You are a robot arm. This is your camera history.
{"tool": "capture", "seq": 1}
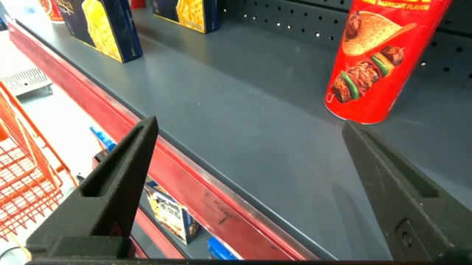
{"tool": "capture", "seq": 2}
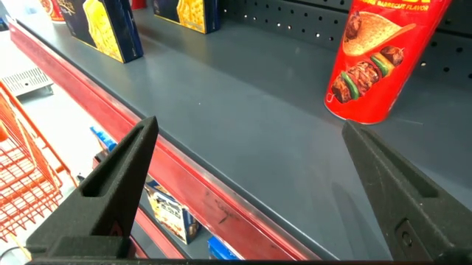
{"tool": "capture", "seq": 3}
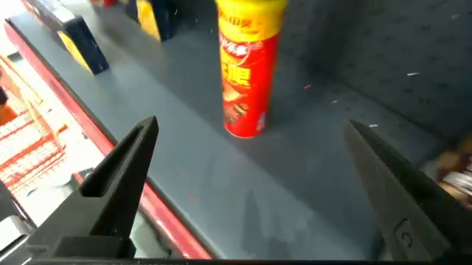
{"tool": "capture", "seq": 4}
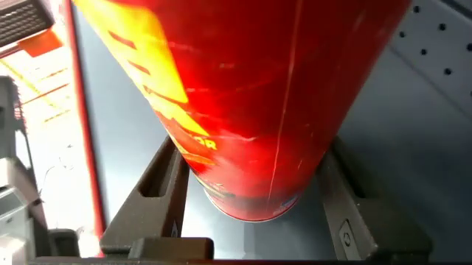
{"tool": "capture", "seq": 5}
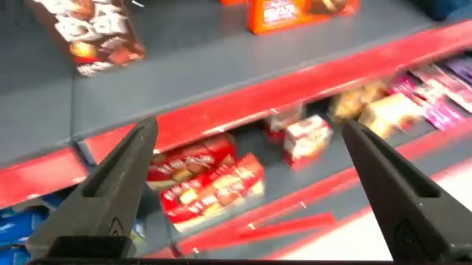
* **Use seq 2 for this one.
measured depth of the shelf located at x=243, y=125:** 26.5 centimetres
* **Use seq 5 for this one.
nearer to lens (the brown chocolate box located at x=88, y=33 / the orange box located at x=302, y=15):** The brown chocolate box
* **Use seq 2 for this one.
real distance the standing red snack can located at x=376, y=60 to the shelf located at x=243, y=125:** 13.9 centimetres
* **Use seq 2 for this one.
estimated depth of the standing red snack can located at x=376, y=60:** 21.0 centimetres
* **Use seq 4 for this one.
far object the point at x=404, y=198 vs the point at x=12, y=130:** The point at x=12, y=130
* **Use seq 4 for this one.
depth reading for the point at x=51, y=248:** 37.3 centimetres
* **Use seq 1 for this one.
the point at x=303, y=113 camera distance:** 27.3 centimetres
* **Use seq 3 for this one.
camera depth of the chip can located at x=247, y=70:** 27.6 centimetres
